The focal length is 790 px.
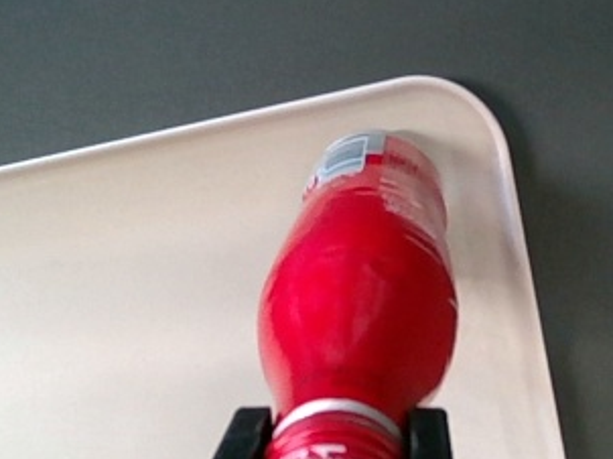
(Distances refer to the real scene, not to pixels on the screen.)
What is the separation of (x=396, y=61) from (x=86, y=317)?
0.573ft

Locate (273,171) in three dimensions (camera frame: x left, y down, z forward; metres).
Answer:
(0.013, -0.023, 0.314)

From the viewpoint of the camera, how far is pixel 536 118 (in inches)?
10.95

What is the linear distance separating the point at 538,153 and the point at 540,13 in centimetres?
5.1

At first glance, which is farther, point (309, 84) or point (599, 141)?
point (309, 84)

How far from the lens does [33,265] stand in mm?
357

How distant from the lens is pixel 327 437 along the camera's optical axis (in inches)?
5.02

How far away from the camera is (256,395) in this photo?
0.33 meters

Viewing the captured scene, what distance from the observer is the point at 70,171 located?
1.131ft

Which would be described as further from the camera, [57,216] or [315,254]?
[57,216]

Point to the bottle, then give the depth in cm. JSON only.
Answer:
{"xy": [358, 303], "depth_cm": 15.8}

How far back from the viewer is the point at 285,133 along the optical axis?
0.31 meters

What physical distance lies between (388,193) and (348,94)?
0.11m

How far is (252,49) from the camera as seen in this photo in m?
0.31

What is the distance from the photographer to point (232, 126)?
31.7cm

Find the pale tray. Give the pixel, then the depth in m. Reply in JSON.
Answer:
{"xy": [25, 303], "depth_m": 0.361}

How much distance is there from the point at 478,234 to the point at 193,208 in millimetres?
117

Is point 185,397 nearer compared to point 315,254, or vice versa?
point 315,254

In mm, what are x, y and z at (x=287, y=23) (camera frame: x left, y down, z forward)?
(7, -81, 305)
